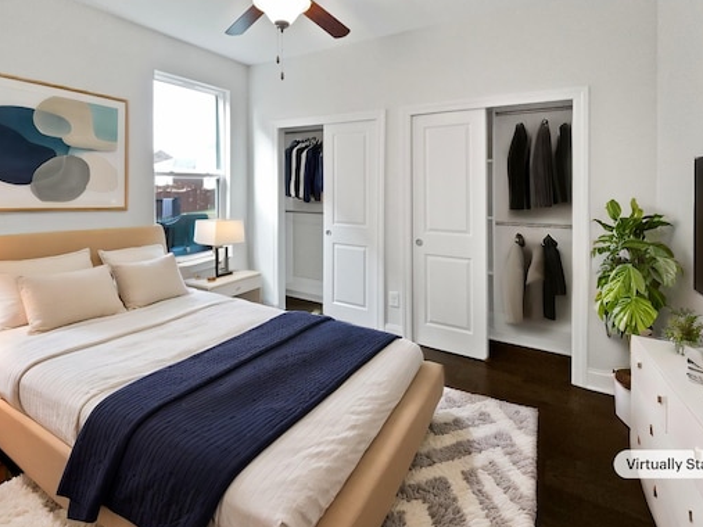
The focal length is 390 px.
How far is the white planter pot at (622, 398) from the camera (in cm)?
229.1
